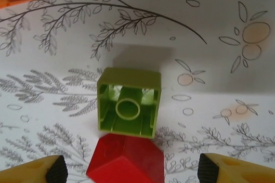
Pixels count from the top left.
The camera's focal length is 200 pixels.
In the plane perpendicular to the gripper's axis, the tool must move to align with the upturned green block at (129,100) by 0.1 in left and 0.6 in up.
Before approaching the red wedge at (128,169), the arm must first move 0.1 in left and 0.8 in down.
